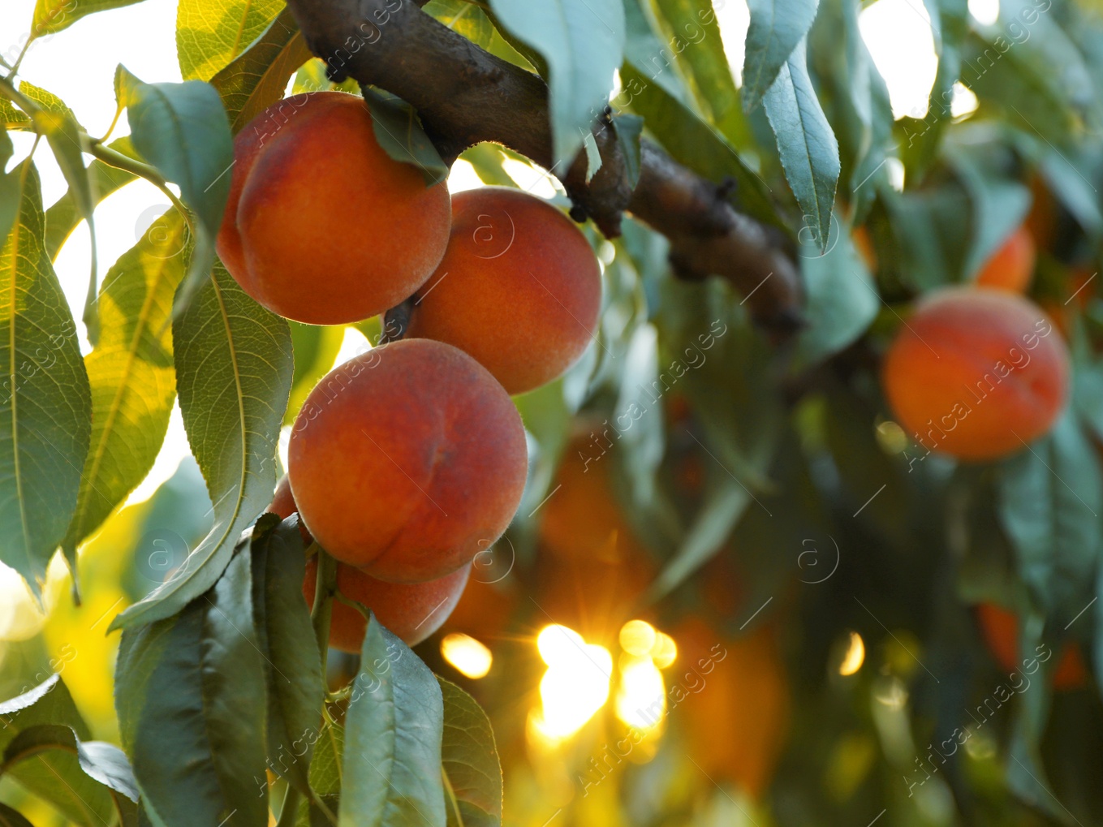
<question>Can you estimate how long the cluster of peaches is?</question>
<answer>16.0 centimeters</answer>
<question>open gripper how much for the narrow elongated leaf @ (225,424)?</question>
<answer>2.9 centimeters</answer>
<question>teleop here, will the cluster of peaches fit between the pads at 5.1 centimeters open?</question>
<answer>Nope</answer>
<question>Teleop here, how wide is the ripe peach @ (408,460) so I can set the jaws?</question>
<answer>7.2 centimeters</answer>
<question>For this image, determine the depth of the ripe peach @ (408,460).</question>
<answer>42.5 centimeters</answer>
